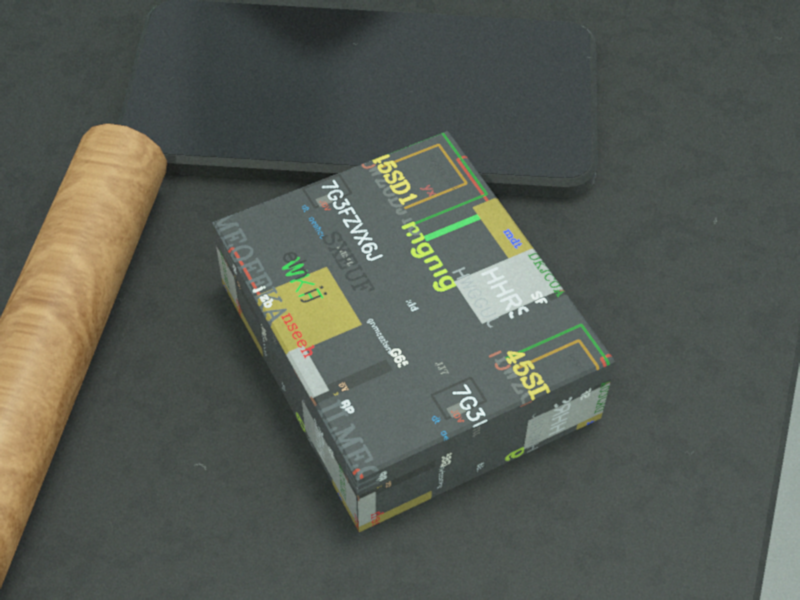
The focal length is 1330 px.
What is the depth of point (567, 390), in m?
0.322
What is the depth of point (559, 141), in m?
0.391
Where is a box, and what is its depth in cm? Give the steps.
Pixel: (410, 326)
Endpoints: (337, 174), (497, 466)
Size in pixels = √((497 − 337)² + (466 − 174)²) = 333 px
True size ≈ 8.8 cm
Depth = focal length × true size ÷ size in pixels = 1330 × 8.8 ÷ 333 = 35.1 cm
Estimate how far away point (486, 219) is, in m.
0.347
